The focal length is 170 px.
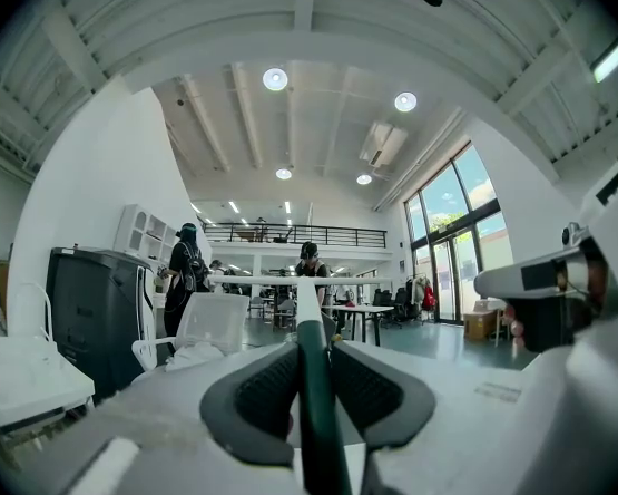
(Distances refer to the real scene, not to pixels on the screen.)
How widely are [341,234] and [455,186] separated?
396.7cm

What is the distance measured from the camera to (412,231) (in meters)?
5.22

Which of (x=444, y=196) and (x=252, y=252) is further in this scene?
(x=252, y=252)

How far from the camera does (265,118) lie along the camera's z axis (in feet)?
14.51

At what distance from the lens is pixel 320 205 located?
6501 mm

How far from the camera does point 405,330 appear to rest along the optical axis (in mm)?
3380

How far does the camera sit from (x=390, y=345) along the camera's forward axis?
247.4 centimetres

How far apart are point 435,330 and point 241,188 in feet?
25.30

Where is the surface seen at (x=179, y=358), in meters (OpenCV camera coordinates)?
(-0.665, 0.562, 0.632)

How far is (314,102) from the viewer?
150.04 inches

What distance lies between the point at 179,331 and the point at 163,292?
6.719ft

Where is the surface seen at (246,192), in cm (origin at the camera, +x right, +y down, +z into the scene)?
(-246.7, -221.1, 632.5)

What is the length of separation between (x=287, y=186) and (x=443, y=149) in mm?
5281

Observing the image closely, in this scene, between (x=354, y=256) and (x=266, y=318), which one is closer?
(x=266, y=318)

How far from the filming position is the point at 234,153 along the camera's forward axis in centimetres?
559.9

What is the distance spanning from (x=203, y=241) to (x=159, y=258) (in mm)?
1678

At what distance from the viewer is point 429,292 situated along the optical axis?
13.047ft

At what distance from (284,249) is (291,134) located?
381.4cm

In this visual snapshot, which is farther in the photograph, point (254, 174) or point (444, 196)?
point (254, 174)

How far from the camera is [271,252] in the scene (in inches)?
230.37

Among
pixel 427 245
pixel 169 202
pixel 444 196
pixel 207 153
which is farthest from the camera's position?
pixel 207 153

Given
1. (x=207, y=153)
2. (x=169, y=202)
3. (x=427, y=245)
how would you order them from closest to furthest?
(x=169, y=202) → (x=427, y=245) → (x=207, y=153)

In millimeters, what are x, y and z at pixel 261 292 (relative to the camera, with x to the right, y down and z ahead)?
(-1636, 1537, 5493)
